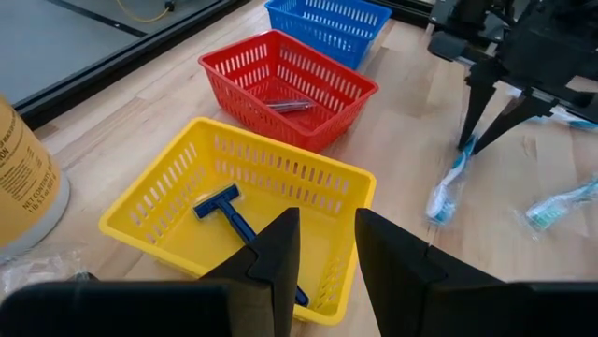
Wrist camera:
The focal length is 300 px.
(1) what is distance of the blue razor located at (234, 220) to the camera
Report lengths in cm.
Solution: Roughly 23.4 centimeters from the viewpoint.
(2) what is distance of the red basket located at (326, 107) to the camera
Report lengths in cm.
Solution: Roughly 35.4 centimeters from the viewpoint.
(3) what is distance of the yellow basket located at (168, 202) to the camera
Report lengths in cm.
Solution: Roughly 23.0 centimeters from the viewpoint.
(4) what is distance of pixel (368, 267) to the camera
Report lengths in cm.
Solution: Roughly 9.1 centimeters from the viewpoint.
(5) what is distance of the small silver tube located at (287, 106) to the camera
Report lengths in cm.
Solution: Roughly 34.2 centimeters from the viewpoint.
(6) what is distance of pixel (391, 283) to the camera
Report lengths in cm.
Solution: Roughly 7.4 centimeters from the viewpoint.
